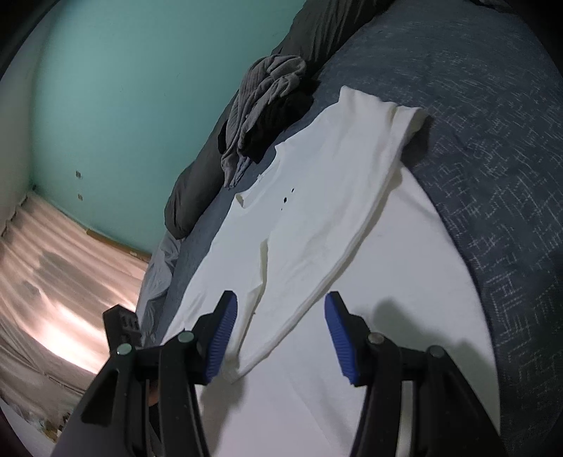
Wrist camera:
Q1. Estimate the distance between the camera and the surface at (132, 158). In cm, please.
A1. 115.9 cm

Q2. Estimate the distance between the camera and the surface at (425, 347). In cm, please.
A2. 8.9 cm

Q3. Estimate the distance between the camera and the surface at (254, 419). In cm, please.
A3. 16.7 cm

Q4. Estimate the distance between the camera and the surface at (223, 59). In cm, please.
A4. 77.2 cm

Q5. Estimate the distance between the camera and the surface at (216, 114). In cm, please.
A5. 100.9 cm

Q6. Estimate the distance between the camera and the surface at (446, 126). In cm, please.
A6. 12.7 cm

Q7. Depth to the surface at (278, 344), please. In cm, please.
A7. 19.6 cm

